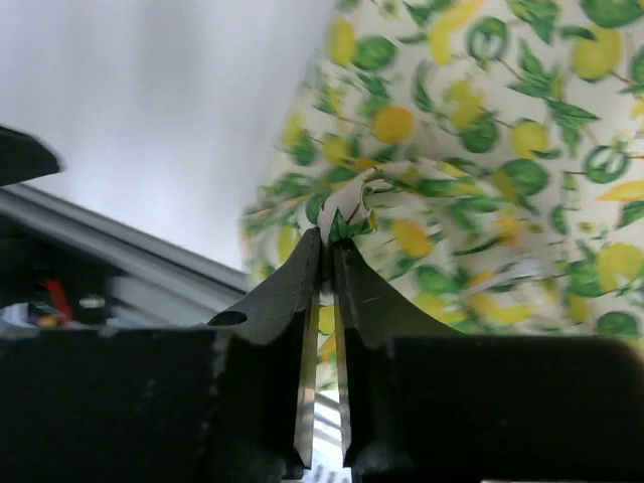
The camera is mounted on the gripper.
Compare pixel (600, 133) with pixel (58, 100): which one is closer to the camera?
pixel (600, 133)
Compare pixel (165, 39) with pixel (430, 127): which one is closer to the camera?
pixel (430, 127)
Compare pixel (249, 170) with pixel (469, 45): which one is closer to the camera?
pixel (469, 45)
